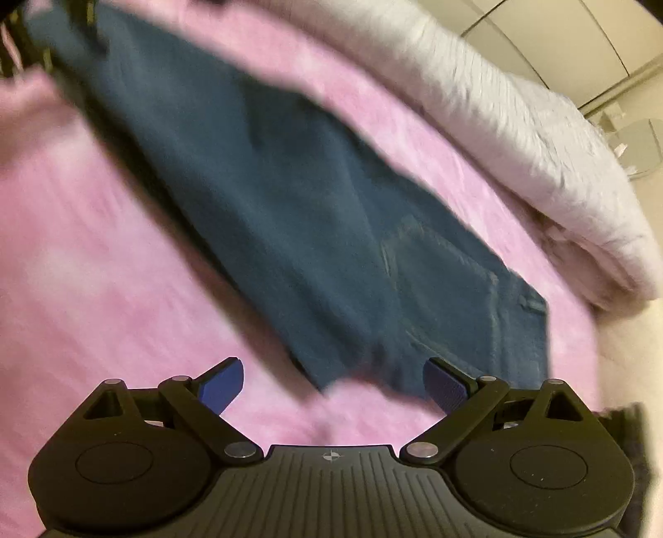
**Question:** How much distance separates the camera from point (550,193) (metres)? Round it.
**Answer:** 0.48 metres

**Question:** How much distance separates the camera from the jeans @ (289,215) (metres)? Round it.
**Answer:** 0.26 metres

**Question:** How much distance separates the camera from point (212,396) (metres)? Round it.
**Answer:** 0.09 metres

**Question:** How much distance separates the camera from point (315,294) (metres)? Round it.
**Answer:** 0.23 metres

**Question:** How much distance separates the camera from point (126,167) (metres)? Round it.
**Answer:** 0.21 metres

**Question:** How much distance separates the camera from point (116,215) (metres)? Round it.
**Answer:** 0.19 metres

